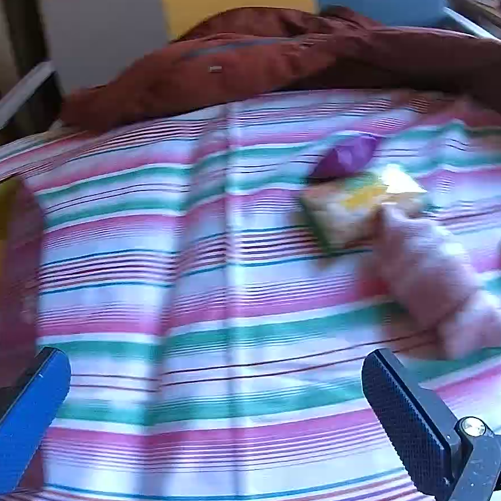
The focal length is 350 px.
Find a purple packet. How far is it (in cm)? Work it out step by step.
Pixel: (352, 155)
Opposite edges: (332, 147), (358, 173)
Size in pixels = sqrt((358 - 332)^2 + (173 - 147)^2) = 37 px
Physical size ≈ 2.7 cm
Depth = focal length * physical size / size in pixels = 350 * 2.7 / 37 = 25.5 cm
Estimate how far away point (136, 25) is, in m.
0.76
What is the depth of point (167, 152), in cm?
34.5
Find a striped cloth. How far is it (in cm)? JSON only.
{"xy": [215, 448], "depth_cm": 16.3}
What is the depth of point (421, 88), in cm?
35.1
